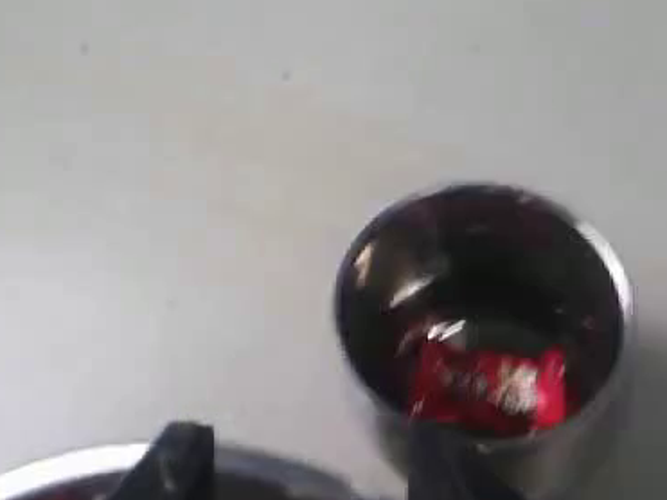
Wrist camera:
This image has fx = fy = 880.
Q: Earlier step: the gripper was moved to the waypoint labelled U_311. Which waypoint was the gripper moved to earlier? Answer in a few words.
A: U_311
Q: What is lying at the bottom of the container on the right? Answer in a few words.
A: A red wrapped item, likely candy
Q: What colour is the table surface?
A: Light grey
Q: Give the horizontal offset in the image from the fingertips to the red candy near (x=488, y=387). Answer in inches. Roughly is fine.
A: It comes to 2 inches to the right.
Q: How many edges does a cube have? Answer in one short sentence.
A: A cube has twelve edges.
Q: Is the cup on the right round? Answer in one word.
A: Yes
